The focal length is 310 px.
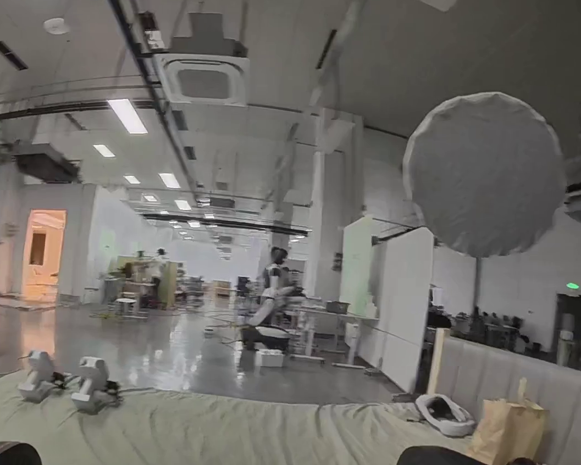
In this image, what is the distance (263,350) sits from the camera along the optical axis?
147.58 inches

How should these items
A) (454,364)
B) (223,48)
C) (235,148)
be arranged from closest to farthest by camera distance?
1. (454,364)
2. (223,48)
3. (235,148)

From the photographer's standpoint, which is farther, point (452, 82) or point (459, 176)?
point (452, 82)

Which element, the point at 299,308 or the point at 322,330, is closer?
the point at 299,308

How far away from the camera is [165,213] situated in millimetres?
7530

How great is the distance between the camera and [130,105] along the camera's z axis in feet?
13.135

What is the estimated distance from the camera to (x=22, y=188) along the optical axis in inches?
232.68

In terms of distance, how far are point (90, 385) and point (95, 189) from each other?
23.037ft

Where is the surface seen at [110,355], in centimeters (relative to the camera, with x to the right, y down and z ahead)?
(-201.9, 136.2, 292.1)

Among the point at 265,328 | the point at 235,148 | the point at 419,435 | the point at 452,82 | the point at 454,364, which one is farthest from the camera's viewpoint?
the point at 235,148

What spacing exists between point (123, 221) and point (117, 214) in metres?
0.254

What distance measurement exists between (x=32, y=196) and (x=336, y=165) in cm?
741.5

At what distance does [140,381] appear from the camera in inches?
92.95

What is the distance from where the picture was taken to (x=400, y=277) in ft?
12.032

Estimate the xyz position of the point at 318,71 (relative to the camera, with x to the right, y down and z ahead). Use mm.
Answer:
(668, -3179, 5765)

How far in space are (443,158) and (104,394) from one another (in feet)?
5.736

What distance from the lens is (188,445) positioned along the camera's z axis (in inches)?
27.56

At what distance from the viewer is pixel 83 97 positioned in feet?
18.259

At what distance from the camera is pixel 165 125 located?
516.3cm

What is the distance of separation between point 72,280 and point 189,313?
2.903m

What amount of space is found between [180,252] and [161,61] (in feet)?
17.071

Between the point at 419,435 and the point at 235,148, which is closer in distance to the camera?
the point at 419,435

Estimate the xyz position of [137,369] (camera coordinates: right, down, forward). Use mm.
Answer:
(-1535, 1375, 2682)
